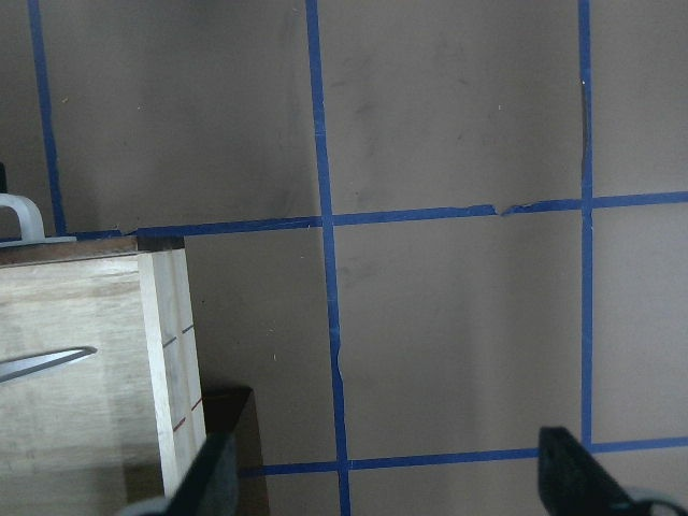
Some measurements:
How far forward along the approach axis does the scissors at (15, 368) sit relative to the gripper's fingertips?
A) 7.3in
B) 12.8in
A) 7.3in
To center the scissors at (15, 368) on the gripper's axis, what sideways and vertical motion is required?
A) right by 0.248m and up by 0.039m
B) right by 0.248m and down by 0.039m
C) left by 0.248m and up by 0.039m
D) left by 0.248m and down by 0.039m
D) left by 0.248m and down by 0.039m
